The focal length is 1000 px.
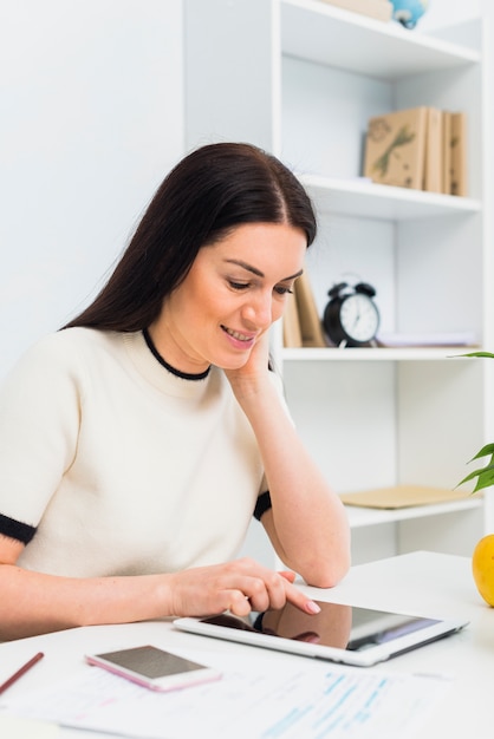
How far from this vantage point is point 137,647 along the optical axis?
3.39 feet

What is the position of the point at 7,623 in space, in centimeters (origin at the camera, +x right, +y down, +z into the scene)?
(-30, 32, 125)

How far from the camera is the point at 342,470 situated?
121 inches

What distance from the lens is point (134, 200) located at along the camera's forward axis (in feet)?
8.20

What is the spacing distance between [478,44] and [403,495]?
54.2 inches

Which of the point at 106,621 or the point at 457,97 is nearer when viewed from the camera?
the point at 106,621

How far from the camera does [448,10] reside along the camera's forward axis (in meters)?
3.31

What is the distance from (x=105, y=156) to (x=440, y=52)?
1.11m

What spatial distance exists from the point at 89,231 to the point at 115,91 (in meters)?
0.36

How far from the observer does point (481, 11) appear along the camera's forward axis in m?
3.44

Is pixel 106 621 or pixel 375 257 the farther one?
pixel 375 257

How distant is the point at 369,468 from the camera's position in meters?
3.16

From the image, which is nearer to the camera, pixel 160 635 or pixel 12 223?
pixel 160 635

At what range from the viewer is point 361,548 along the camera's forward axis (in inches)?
123

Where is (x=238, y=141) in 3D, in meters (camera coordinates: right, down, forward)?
(-0.02, -0.56, 2.46)

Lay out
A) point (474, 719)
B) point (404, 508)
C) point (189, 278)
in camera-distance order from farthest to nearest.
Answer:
point (404, 508), point (189, 278), point (474, 719)

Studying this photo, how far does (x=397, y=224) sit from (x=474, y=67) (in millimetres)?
534

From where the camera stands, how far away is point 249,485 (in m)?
1.61

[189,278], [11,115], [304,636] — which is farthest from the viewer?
[11,115]

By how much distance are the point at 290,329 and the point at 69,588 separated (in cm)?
143

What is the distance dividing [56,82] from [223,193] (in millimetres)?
1076

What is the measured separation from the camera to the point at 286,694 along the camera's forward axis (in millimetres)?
892

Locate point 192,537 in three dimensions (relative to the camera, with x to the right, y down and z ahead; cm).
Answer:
(-8, 25, 150)
